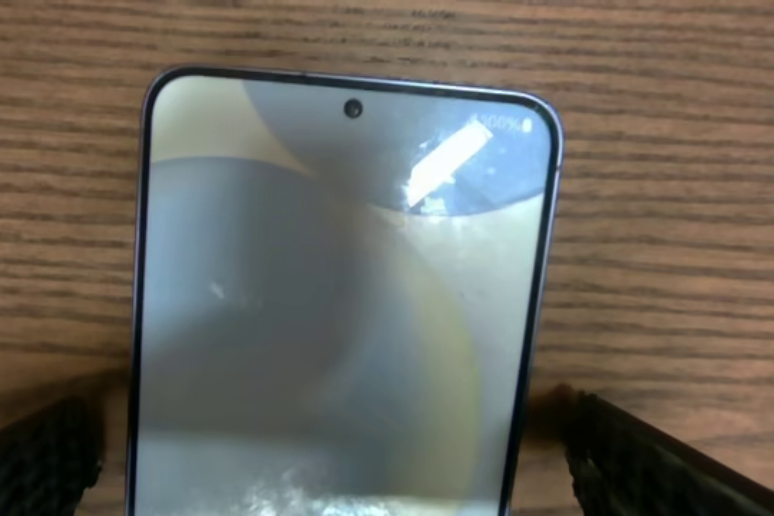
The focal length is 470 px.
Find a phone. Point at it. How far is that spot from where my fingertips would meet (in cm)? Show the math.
Where the fingertips would meet: pixel (315, 423), depth: about 9.5 cm
Phone: pixel (349, 198), depth: about 8.6 cm
Forward = object depth - fingertip depth = 8.6 - 9.5 = -0.9 cm
Right of the fingertips: about 0.6 cm
Down from the fingertips: about -4.5 cm
Straight-line distance = sqrt(forward^2 + right^2 + down^2) = sqrt((-0.9)^2 + 0.6^2 + (-4.5)^2) = 4.6 cm
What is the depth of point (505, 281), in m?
0.088
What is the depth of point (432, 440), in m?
0.092
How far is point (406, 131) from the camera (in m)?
0.085
